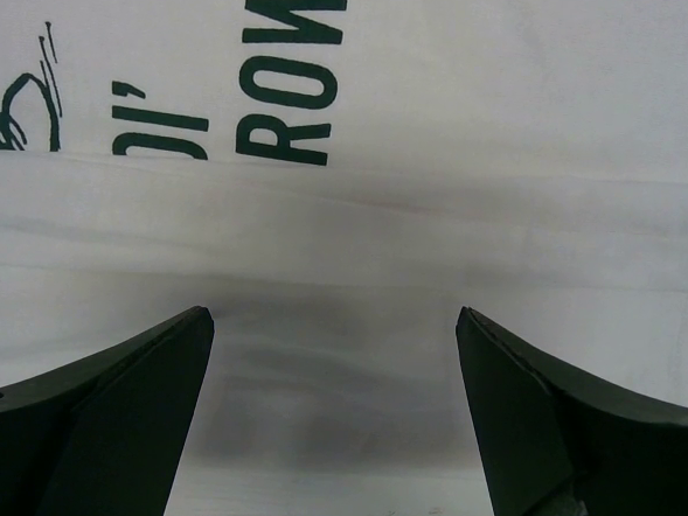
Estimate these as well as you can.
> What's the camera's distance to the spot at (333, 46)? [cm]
14.1
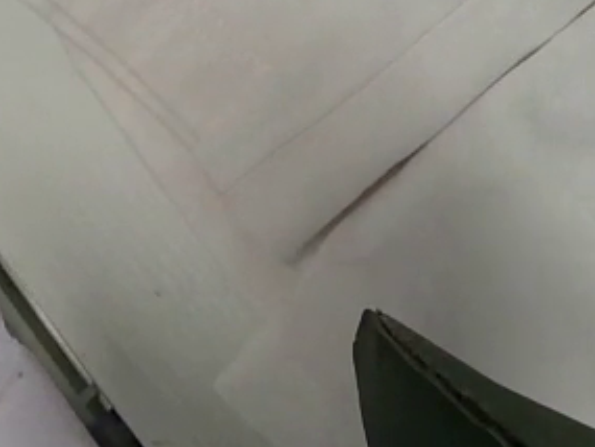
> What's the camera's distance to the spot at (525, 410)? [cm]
10.3
